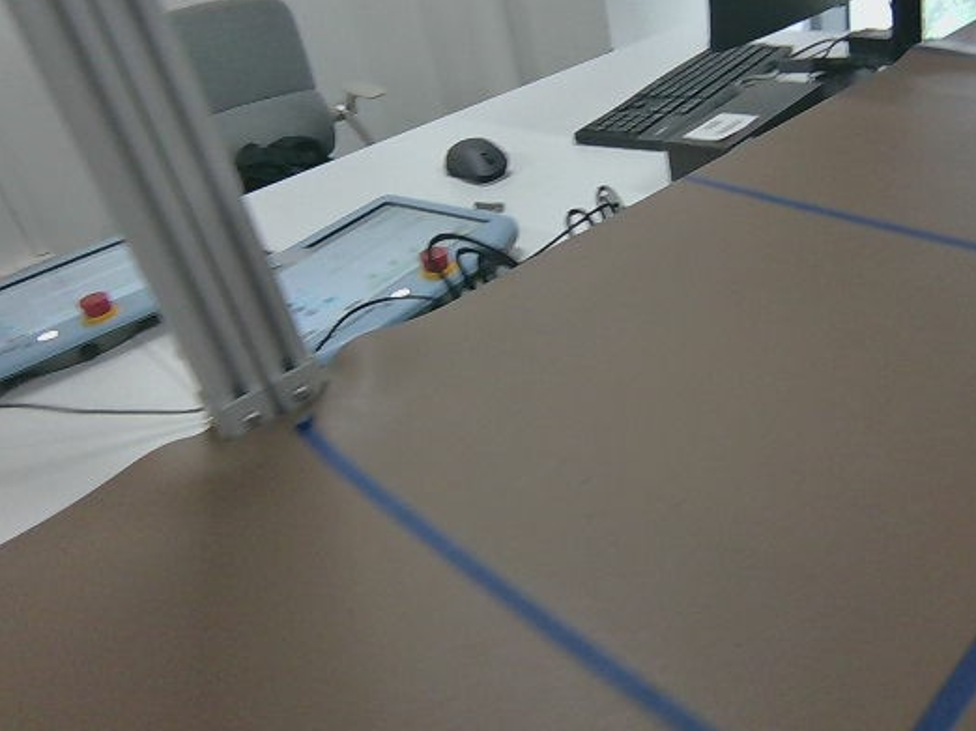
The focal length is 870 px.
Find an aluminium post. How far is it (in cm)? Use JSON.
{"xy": [176, 189], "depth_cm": 43.8}
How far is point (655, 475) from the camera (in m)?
0.399
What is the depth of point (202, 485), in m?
0.457
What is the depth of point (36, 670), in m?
0.371
